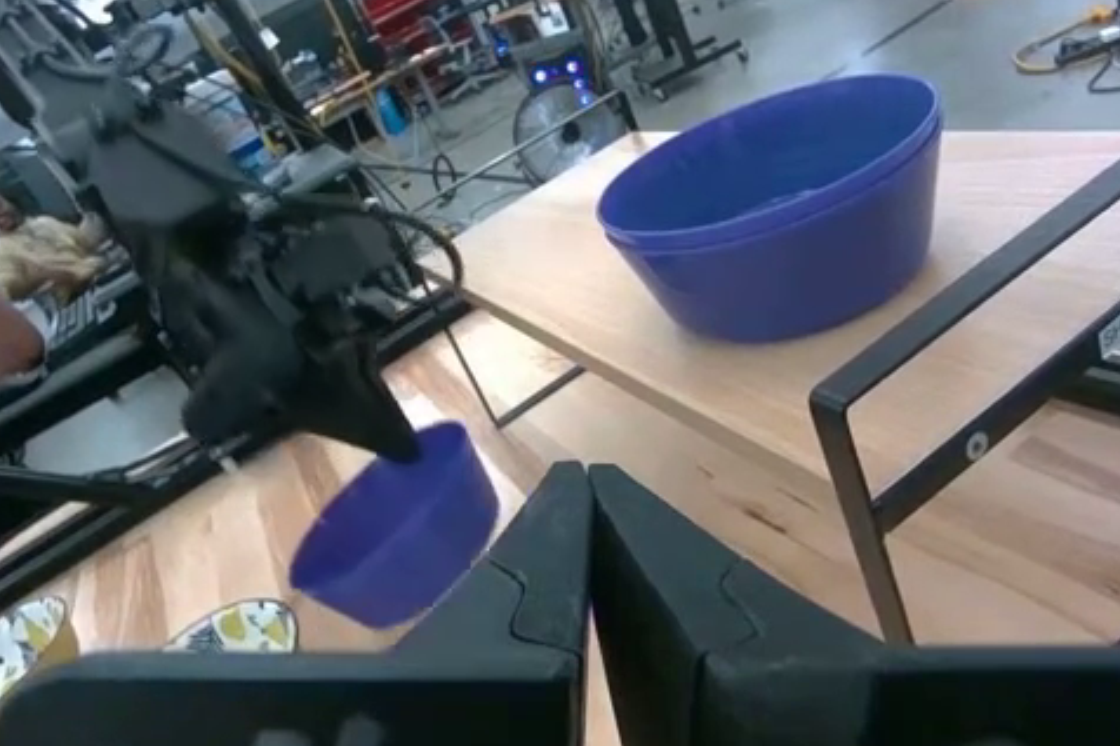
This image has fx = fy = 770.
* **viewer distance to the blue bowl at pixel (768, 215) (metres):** 0.222
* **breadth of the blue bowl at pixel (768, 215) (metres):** 0.098
